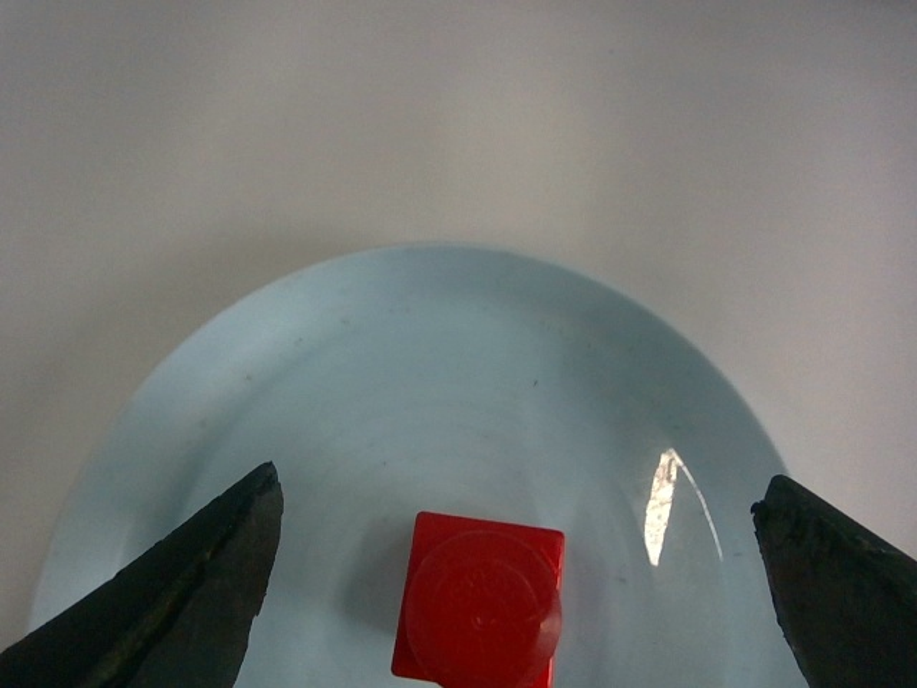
(1) the move, not forward, that aims the claw at the red block (centimeters)?
Solution: 0.7 centimetres to the left and 1.6 centimetres down.
(2) Does the pale blue plate lie closer than 4.4 centimetres to the tips of the claw? Return a boolean.
Solution: False
